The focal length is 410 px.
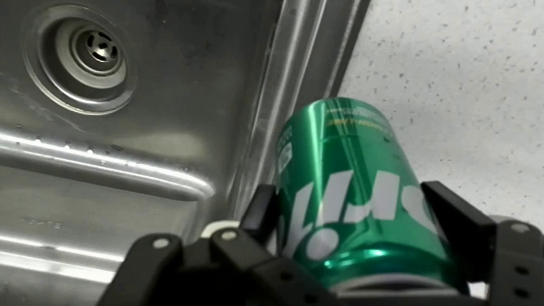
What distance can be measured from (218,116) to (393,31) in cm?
21.9

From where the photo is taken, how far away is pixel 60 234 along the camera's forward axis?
41.4 centimetres

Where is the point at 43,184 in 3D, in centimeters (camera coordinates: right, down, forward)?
(-24.8, 3.4, 44.4)

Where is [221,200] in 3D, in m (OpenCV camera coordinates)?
(-0.053, 0.050, 0.427)

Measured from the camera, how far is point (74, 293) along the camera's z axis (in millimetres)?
413

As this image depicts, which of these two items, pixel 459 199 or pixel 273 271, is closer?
pixel 273 271

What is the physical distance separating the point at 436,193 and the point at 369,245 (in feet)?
0.152

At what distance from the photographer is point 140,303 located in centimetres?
9.0

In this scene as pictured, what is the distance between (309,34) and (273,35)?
0.083 ft

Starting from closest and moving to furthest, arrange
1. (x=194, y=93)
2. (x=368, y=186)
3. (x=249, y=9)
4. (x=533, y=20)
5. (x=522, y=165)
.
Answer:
(x=368, y=186) < (x=533, y=20) < (x=522, y=165) < (x=249, y=9) < (x=194, y=93)

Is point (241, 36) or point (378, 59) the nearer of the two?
point (378, 59)

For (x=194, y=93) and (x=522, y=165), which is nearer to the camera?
(x=522, y=165)

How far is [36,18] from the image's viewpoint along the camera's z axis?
39.8 centimetres

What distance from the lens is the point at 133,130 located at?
1.480 feet

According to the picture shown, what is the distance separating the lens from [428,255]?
0.382ft

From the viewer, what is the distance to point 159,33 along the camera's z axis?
0.397 metres

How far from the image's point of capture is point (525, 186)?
0.322 m

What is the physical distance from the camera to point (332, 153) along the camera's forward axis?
150 millimetres

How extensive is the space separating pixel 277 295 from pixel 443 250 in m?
0.061

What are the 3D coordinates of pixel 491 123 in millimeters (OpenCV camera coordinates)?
(157, -21, 293)

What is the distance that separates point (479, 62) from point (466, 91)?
21 mm

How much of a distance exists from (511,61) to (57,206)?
0.432m

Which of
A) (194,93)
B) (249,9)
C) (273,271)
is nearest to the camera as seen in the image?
(273,271)
